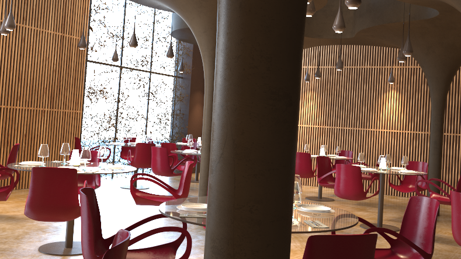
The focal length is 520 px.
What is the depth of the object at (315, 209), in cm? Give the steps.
Opposite edges: (297, 209), (334, 211)
Real size ~ 31.8 cm
Size in the image = sqrt((334 - 297)**2 + (211 - 209)**2) = 37 px
Depth = focal length * real size / size in the image = 520 * 31.8 / 37 = 446.9 cm
